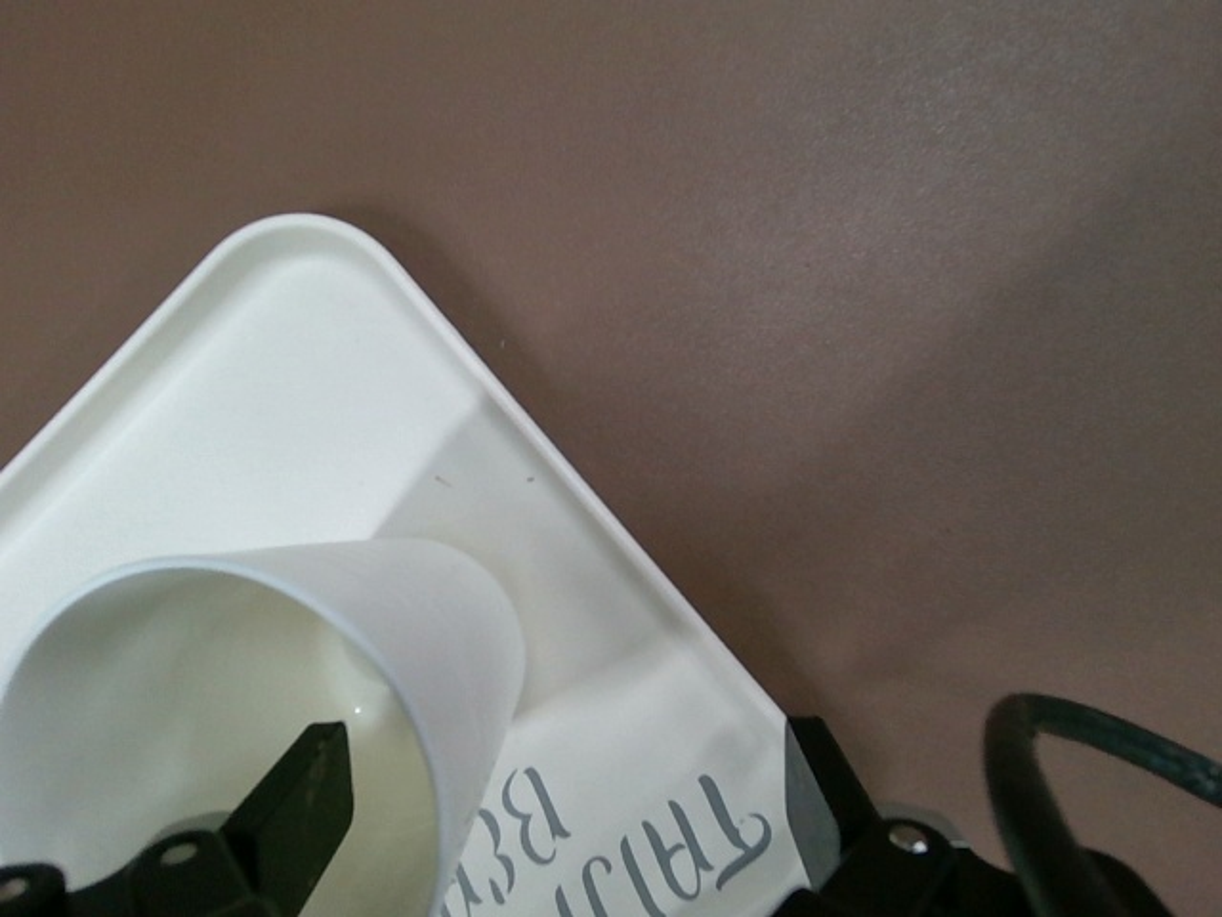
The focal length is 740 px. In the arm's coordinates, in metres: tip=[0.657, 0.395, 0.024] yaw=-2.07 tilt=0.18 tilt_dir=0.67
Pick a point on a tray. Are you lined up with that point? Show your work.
Tray: at (285, 383)
Where the gripper would land: (587, 693)
Gap right in the image ≈ -0.078 m
Gap up in the image ≈ 0.080 m
Image right, in the arm's axes = (cos(yaw), sin(yaw)) = (cos(-2.07), sin(-2.07)) = (-0.479, -0.878)
Image up, in the arm's axes = (-sin(yaw), cos(yaw)) = (0.878, -0.479)
Move = gap right * image right + gap up * image up = -0.078 * (-0.479, -0.878) + 0.080 * (0.878, -0.479) = (0.108, 0.030) m
New position = tip + move = (0.657, 0.395) + (0.108, 0.030) = (0.765, 0.425) m
Length of the move = sqrt(0.108^2 + 0.030^2) = 0.112 m
Lined up (within 0.02 m)? 0.112 >= 0.02, so no
